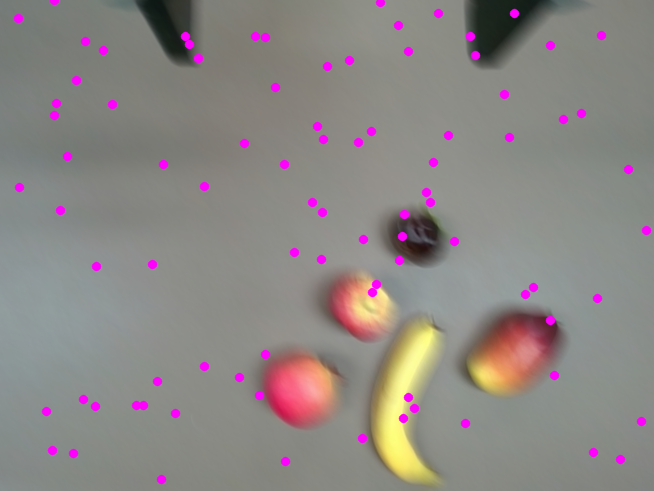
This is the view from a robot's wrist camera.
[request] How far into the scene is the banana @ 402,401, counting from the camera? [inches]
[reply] 21.4 in.
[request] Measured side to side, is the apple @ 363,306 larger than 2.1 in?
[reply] Yes.
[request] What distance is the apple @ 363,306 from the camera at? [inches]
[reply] 20.8 in.
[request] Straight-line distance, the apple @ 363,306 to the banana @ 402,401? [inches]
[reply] 4.9 in.
